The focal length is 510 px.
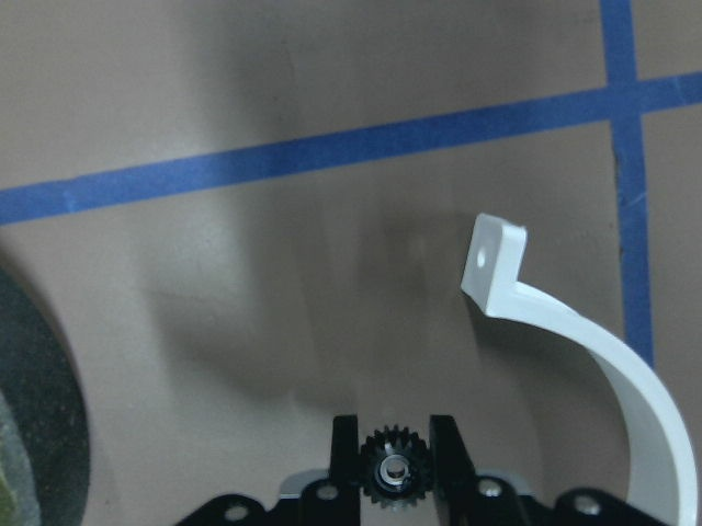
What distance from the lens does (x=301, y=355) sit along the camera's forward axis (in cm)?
16.3

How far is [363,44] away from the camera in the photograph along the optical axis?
0.147m

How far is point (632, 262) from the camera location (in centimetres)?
16.9

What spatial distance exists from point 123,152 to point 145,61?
0.086 feet

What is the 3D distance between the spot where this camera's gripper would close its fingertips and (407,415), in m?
0.014

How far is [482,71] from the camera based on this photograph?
152mm

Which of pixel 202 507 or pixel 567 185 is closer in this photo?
pixel 202 507

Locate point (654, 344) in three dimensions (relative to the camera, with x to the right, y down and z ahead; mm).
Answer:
(104, 27, 175)

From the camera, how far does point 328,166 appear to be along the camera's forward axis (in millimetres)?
153

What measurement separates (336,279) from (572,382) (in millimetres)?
89

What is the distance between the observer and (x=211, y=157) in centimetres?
14.9

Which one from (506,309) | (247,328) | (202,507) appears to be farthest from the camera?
(247,328)

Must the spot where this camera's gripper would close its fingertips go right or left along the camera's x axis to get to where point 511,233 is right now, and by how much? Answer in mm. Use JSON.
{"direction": "right", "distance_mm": 30}

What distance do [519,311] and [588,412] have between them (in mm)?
65

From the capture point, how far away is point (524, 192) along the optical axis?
16.0 centimetres

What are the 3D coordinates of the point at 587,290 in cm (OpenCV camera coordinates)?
(7.7, 0.9, 16.9)

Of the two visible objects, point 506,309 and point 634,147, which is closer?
point 506,309

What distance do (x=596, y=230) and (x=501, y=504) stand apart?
3.82 inches

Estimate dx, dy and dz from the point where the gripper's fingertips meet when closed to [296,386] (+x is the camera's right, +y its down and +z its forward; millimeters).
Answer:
(-31, -18, 5)

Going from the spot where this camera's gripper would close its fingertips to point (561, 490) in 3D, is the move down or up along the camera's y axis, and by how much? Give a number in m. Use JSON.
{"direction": "down", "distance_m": 0.023}

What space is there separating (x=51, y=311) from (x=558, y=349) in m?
0.162

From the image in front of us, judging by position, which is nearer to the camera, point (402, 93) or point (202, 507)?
point (202, 507)

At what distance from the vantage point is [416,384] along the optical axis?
16.9 cm

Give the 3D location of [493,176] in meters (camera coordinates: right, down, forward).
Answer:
(0.043, -0.027, 0.158)

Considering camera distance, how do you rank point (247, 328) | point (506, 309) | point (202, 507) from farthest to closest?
point (247, 328)
point (506, 309)
point (202, 507)

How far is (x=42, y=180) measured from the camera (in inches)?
5.71

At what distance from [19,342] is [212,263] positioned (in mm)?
55
